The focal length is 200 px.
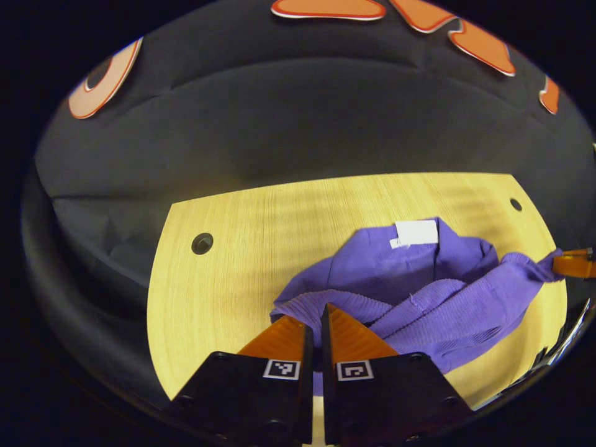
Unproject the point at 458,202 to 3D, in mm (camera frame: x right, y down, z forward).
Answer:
(363, -57, 342)

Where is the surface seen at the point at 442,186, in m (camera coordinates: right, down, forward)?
(0.331, -0.100, 0.364)

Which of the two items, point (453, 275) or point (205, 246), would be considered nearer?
point (453, 275)

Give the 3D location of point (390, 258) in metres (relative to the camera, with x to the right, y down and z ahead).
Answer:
(0.148, 0.064, 0.290)

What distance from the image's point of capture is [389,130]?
288mm

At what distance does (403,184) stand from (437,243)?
164mm

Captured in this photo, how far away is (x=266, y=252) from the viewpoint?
1.155 feet

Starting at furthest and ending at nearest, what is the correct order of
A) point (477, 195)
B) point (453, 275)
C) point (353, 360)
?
point (477, 195), point (453, 275), point (353, 360)

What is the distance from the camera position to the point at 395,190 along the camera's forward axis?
0.372m

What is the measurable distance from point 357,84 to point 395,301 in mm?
367

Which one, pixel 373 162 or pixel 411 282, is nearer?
pixel 411 282

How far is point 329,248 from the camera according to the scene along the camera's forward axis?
333mm

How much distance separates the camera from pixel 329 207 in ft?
1.233

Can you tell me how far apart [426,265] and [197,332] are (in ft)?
1.417

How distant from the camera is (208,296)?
1.055ft

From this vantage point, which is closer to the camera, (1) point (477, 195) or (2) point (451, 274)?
(2) point (451, 274)

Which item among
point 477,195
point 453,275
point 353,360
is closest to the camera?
point 353,360

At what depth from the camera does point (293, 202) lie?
1.301 feet

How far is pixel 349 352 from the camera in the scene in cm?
7.7

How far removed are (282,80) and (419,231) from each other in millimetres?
355

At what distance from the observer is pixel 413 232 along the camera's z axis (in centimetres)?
30.2

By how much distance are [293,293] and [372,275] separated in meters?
0.126
